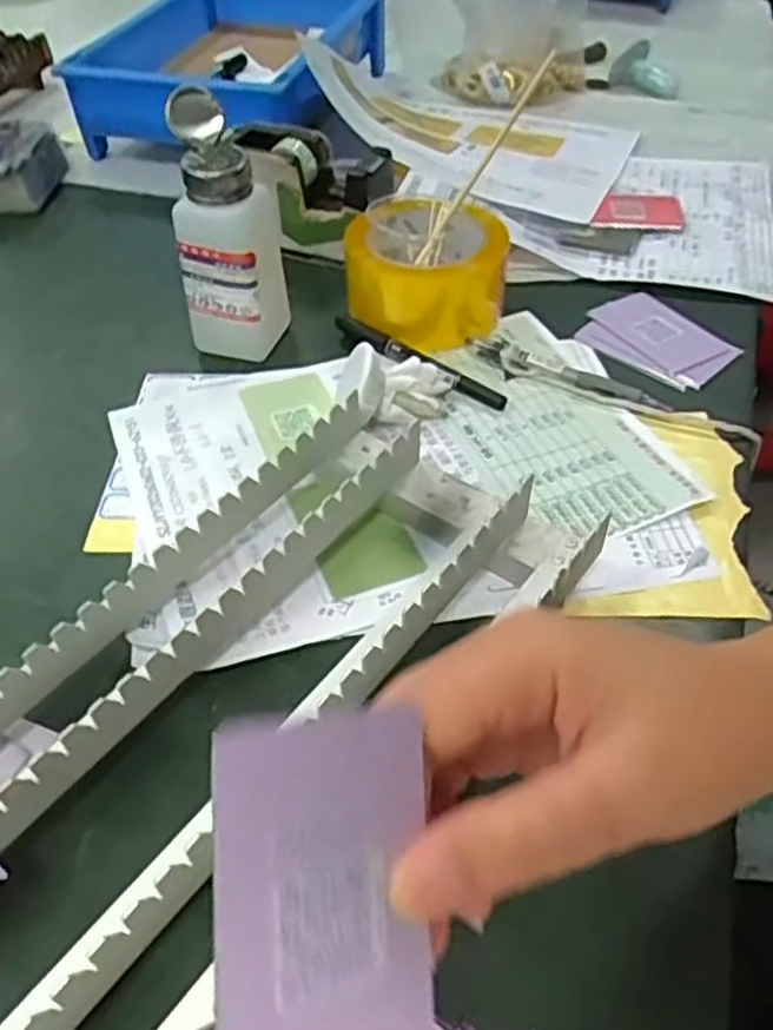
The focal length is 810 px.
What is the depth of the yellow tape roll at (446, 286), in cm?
56.0
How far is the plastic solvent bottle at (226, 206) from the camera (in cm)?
50.6
